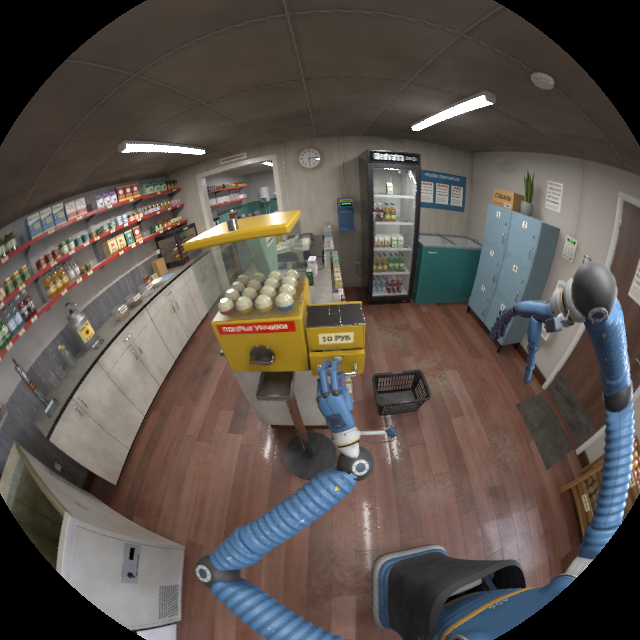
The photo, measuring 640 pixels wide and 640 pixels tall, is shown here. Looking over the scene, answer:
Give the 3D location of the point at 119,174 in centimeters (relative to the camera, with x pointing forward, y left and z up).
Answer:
(116.4, 199.3, 144.6)

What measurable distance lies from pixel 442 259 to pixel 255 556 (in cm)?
297.9

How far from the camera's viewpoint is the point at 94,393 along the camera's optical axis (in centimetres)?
99.3

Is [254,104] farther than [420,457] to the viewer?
No

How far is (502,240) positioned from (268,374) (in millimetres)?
2468

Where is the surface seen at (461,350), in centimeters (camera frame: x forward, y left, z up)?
(204.1, -154.8, -33.4)

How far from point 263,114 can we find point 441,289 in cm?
280.5

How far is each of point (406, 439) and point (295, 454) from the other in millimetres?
824

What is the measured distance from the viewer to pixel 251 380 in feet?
3.96

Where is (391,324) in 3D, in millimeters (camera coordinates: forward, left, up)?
(2530, -855, -54)

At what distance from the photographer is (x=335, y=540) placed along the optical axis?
0.84 m

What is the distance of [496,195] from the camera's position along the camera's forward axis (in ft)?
5.22

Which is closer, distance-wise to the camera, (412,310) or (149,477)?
(149,477)

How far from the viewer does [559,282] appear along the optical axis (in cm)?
111.6

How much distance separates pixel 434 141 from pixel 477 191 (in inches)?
38.03

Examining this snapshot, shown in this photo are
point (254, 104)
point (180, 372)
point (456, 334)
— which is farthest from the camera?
point (456, 334)

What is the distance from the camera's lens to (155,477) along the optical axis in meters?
1.10

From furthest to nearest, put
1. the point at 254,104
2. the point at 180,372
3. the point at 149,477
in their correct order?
the point at 180,372, the point at 149,477, the point at 254,104

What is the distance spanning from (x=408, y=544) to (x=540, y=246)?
251.2 centimetres

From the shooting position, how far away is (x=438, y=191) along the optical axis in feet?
7.94

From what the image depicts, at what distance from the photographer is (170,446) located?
4.493 ft

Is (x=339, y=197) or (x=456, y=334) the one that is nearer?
(x=456, y=334)

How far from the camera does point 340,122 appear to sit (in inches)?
59.44
